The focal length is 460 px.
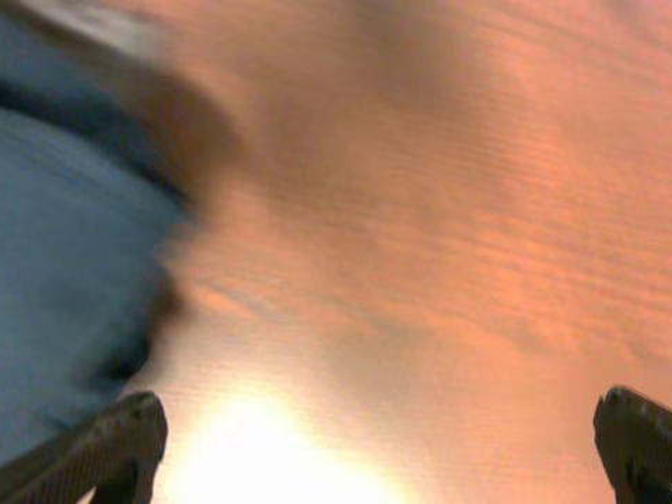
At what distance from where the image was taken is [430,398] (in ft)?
0.901

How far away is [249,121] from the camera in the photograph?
274mm

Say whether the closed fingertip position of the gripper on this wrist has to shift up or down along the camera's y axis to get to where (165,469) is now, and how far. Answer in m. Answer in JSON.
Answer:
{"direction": "down", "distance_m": 0.089}

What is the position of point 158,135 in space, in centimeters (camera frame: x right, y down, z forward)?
(-10.1, -6.7, 27.2)

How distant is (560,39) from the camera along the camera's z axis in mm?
286

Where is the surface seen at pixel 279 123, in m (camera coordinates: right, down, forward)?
(-0.033, -0.076, 0.275)

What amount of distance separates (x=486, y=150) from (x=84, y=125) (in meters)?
0.228

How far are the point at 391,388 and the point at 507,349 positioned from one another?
0.078m

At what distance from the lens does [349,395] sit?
0.272 m

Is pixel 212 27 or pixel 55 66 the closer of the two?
pixel 55 66

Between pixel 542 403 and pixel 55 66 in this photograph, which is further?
pixel 542 403

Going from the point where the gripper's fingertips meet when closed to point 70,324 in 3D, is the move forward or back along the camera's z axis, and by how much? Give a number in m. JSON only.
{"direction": "forward", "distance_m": 0.081}

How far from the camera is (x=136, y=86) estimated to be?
0.892 ft

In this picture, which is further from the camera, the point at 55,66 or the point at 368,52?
the point at 368,52

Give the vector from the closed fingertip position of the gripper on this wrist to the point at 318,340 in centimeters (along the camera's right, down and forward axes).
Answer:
(-1.8, 1.9, 17.8)

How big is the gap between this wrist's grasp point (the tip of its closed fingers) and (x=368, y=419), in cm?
19.0

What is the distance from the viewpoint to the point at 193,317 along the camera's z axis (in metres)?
0.269

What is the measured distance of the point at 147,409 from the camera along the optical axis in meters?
0.091

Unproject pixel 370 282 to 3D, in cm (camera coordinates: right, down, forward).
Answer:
(2.1, 1.8, 27.5)

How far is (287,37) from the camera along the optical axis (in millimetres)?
277

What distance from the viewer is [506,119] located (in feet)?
0.925

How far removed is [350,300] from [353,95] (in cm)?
12.4

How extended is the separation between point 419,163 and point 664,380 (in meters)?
0.220

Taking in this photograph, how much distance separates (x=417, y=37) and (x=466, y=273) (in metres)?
0.151

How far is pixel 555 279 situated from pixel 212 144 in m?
0.228
